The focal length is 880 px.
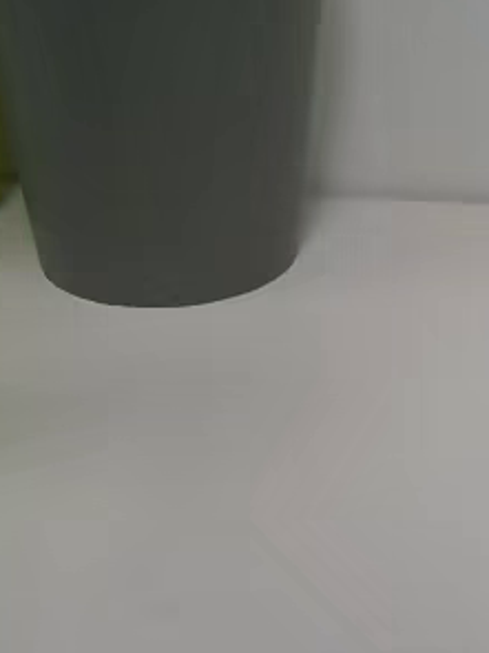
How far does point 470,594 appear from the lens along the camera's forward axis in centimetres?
29.4

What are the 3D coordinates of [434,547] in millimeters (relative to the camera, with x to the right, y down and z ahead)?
(66, 76, 312)

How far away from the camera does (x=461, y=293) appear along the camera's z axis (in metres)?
0.476

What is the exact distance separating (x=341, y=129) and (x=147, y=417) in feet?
0.926

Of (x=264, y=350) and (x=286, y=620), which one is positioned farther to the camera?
(x=264, y=350)

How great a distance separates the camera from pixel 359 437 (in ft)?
1.207

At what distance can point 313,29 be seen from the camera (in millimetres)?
441

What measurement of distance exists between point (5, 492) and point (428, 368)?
0.645 ft

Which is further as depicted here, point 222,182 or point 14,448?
point 222,182

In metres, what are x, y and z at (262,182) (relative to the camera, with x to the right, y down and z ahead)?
(0.009, -0.075, 0.448)

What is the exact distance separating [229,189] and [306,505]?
0.573 ft

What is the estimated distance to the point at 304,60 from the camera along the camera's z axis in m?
0.441

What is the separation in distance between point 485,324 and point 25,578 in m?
0.259

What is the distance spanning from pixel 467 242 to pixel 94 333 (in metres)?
0.237

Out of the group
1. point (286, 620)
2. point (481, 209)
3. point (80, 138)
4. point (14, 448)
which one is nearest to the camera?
point (286, 620)

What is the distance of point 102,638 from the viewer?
279 mm

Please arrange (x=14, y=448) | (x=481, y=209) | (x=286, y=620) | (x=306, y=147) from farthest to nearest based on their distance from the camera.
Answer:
(x=481, y=209) → (x=306, y=147) → (x=14, y=448) → (x=286, y=620)

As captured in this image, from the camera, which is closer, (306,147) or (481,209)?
(306,147)

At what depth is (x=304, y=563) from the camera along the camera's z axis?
307mm

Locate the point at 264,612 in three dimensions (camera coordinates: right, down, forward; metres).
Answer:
(0.006, 0.091, 0.288)

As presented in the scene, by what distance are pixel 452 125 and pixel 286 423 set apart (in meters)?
0.281

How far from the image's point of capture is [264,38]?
15.86 inches

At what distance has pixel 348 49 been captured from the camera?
21.57 inches
